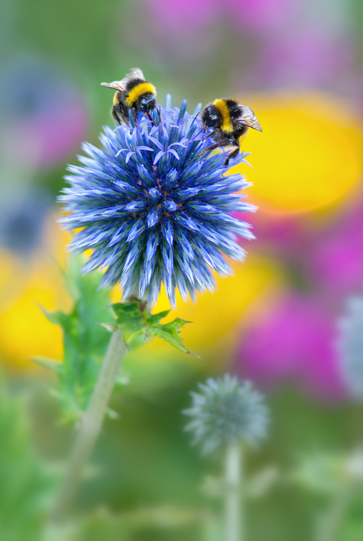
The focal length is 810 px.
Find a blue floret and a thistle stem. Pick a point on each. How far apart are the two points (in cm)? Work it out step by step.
Blue floret: at (156, 208), depth ~ 17.2 cm
Thistle stem: at (90, 425), depth ~ 17.9 cm
Offset across the image ~ 5.0 cm
Depth offset = 17.9 - 17.2 = 0.7 cm
Distance = sqrt(offset across the image**2 + depth offset**2) = sqrt(5.0**2 + 0.7**2) = 5.0 cm
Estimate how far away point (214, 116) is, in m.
0.187
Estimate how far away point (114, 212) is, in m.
0.171
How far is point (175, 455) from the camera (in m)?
0.242
